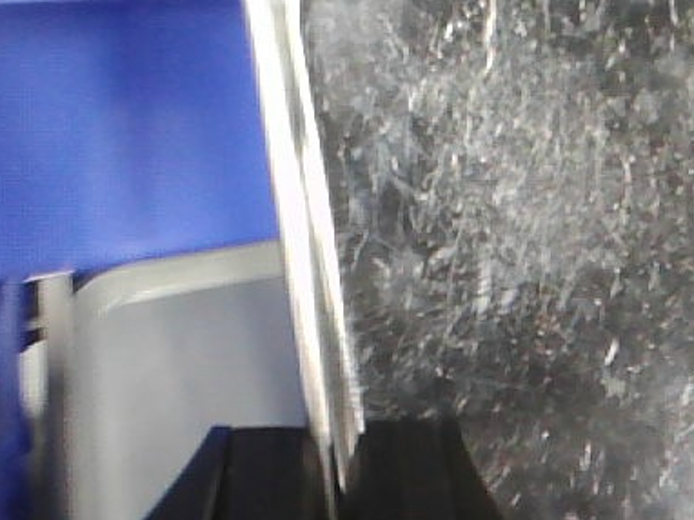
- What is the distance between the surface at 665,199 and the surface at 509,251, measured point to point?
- roughly 0.032m
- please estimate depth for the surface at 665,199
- roughly 0.167m
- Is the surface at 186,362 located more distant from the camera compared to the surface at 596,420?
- yes
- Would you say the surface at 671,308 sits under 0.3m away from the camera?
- yes
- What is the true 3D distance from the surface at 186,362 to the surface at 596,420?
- roughly 0.300m
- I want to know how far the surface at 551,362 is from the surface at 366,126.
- roughly 0.053m
